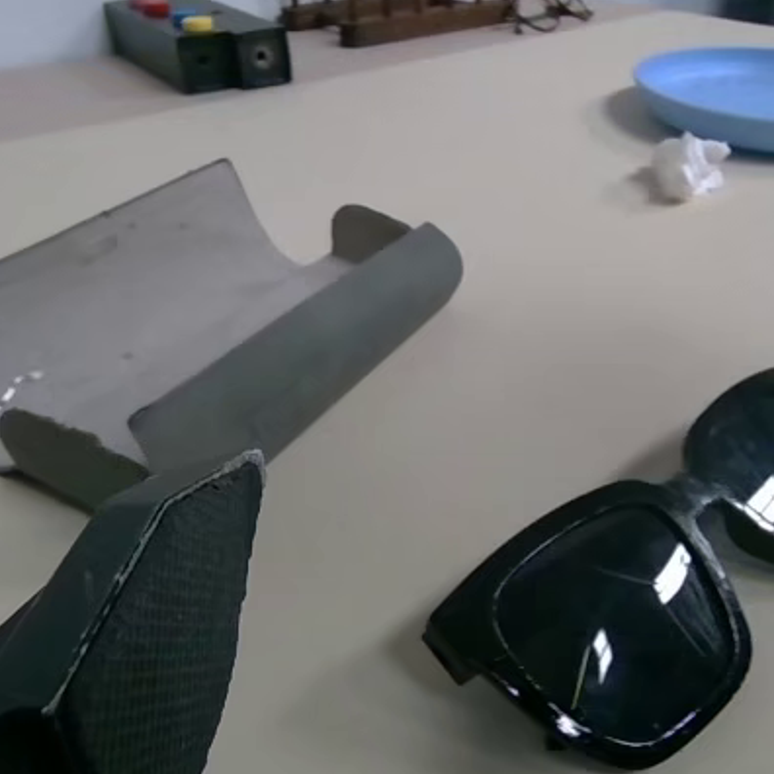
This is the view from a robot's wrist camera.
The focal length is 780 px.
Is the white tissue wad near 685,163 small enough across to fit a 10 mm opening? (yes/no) no
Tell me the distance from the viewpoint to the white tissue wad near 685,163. ~38.6 cm
